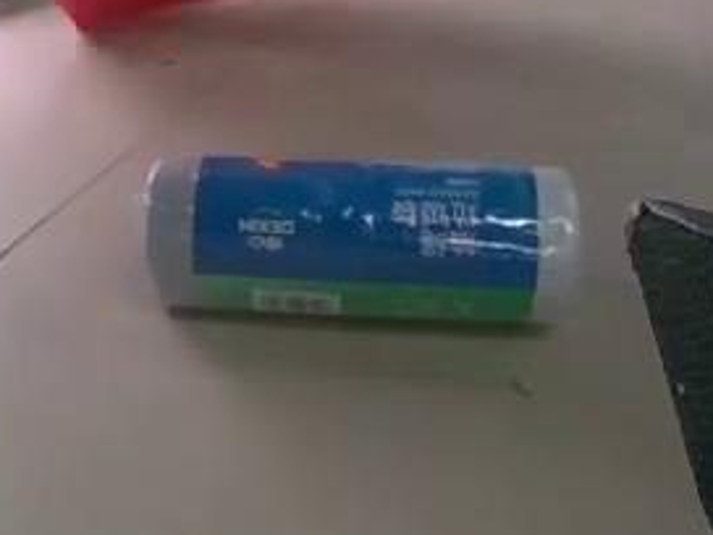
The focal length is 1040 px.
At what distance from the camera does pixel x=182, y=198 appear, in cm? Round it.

roughly 35 cm

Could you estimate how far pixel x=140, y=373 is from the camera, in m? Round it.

roughly 0.35 m

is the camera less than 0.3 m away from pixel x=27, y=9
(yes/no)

no

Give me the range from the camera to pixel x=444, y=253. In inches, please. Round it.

roughly 14 in

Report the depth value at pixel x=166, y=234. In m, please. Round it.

roughly 0.35 m

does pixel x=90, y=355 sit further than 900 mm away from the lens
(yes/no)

no

